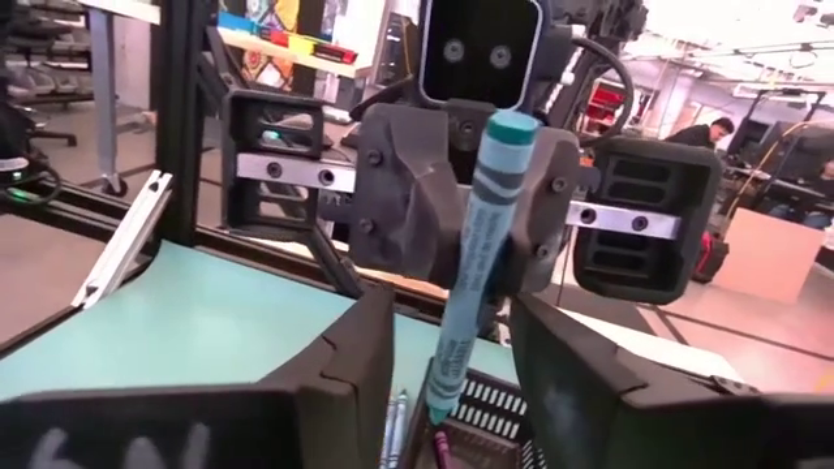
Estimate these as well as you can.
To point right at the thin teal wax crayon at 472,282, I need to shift 0.2 cm right and 0.3 cm up.
